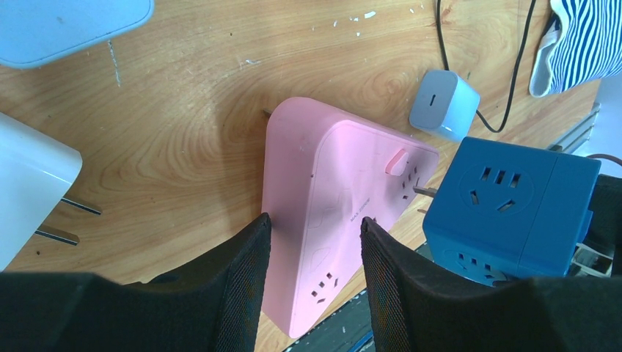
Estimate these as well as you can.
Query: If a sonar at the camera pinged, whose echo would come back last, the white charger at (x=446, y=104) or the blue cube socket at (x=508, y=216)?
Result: the white charger
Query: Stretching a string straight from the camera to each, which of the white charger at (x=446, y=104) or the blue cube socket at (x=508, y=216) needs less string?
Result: the blue cube socket
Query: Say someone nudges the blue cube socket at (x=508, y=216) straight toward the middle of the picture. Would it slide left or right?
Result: left
